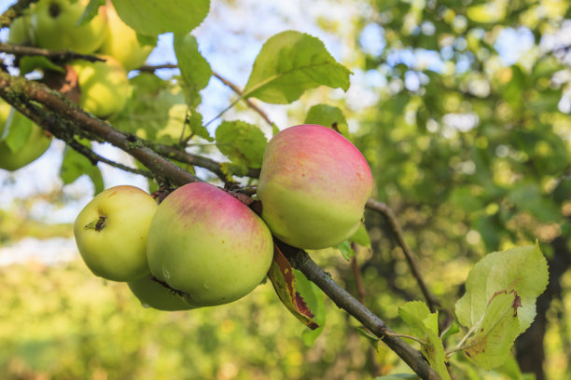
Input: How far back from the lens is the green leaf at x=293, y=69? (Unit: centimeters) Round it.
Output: Around 47cm.
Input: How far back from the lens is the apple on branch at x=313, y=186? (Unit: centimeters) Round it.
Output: Around 37cm.
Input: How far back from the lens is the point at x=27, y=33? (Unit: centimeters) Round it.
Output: Around 54cm.
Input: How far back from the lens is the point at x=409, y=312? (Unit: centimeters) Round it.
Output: Around 39cm.
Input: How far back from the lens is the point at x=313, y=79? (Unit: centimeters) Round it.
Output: Around 46cm.
